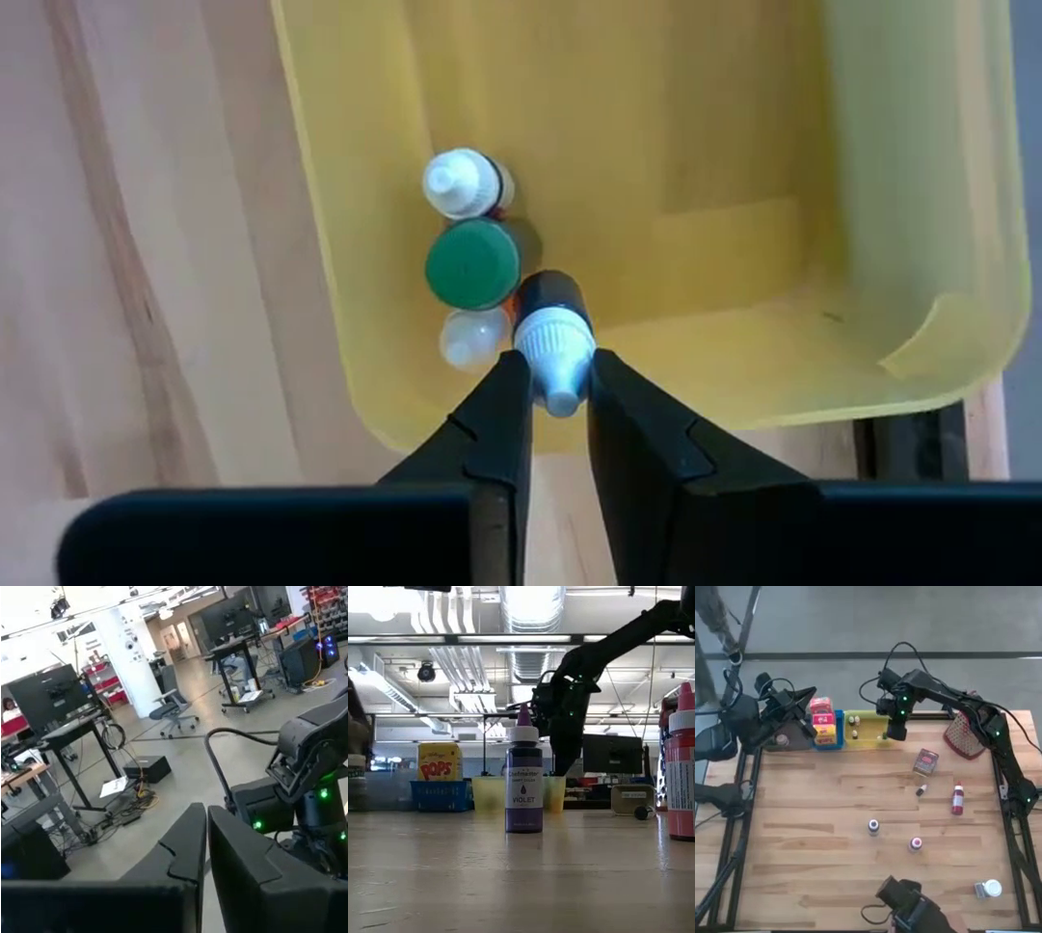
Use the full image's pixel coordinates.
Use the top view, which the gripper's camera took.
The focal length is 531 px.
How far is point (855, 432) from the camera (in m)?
0.164
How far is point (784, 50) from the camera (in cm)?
15.2
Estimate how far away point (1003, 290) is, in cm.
9.8
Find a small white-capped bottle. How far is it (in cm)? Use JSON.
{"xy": [550, 345], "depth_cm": 10.4}
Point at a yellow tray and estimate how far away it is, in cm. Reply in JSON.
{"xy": [715, 212], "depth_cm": 16.0}
